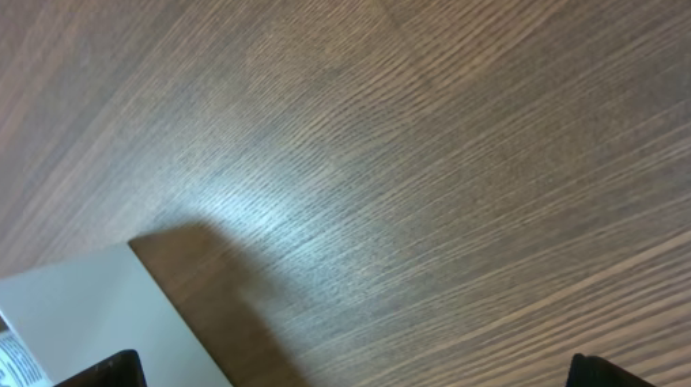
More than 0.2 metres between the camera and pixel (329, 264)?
Yes
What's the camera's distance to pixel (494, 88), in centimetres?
The depth is 22.5 centimetres.
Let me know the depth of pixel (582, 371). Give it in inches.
Depth: 3.4 inches.
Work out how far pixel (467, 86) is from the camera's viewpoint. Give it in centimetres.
The camera is 23.0 centimetres from pixel (467, 86).
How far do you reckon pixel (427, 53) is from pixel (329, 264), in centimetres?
Roughly 14.0 centimetres in a straight line.
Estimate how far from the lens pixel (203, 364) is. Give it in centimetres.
Close to 33.0 centimetres.
